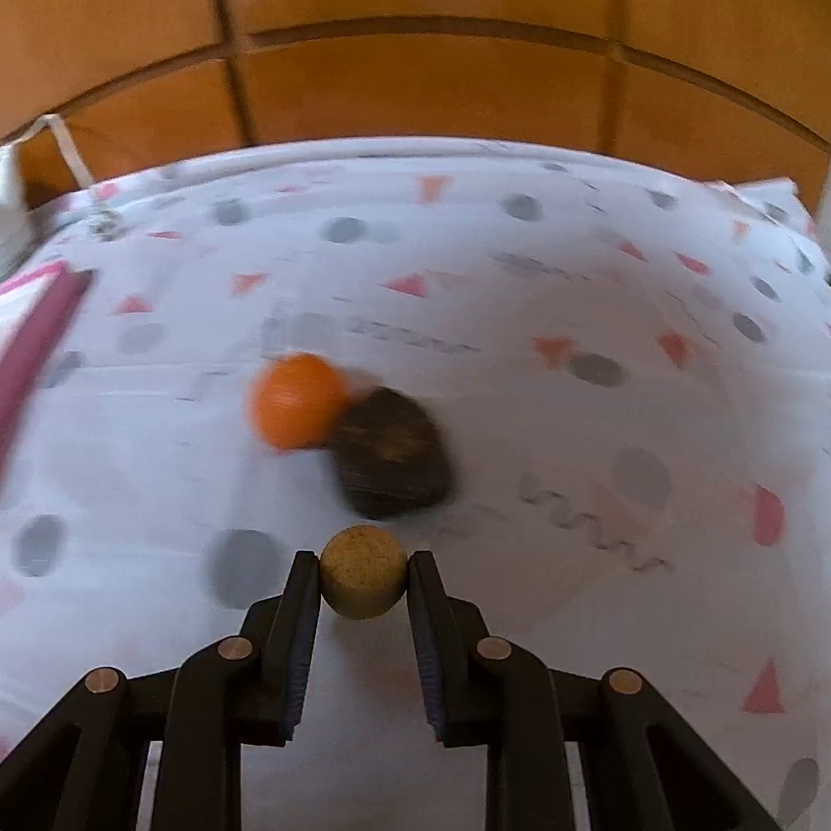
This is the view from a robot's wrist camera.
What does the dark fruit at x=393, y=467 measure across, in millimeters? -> Approx. 41 mm
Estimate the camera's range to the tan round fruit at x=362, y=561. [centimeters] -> Approx. 11.3 cm
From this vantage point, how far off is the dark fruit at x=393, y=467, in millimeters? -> Approx. 151 mm
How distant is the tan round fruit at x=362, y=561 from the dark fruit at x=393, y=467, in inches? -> Approx. 1.8 in
